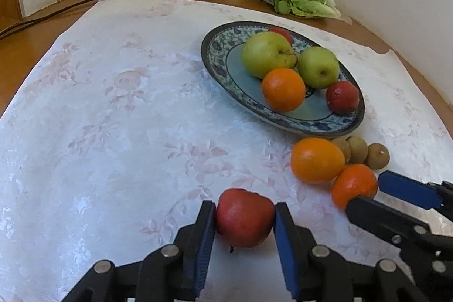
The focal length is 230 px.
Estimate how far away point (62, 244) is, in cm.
8.9
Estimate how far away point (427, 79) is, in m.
0.474
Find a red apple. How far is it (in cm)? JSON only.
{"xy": [244, 217], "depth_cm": 10.3}
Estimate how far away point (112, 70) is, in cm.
17.0
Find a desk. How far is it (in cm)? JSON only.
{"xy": [104, 119], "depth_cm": 14.1}
